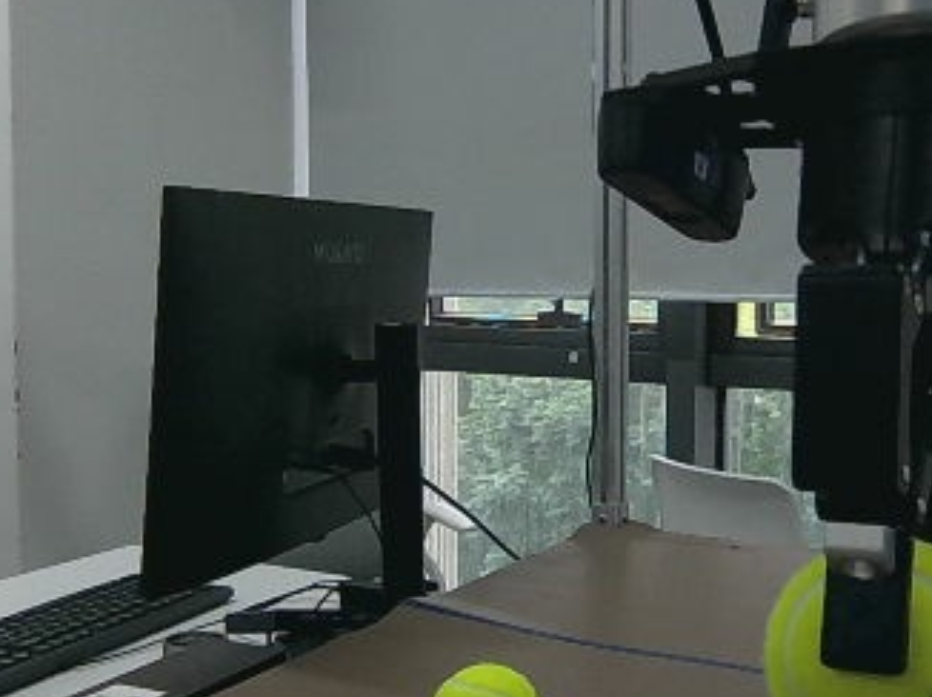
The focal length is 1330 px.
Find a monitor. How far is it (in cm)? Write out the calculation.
Pixel: (284, 421)
Opposite edges: (282, 556), (303, 197)
Apparent span = √((303 − 282)² + (556 − 197)²) = 360 px
True span ≈ 31.5 cm
Depth = focal length × true span / apparent span = 1330 × 31.5 / 360 = 116.4 cm
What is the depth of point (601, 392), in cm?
139.8
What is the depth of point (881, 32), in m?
0.374
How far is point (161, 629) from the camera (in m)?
1.348
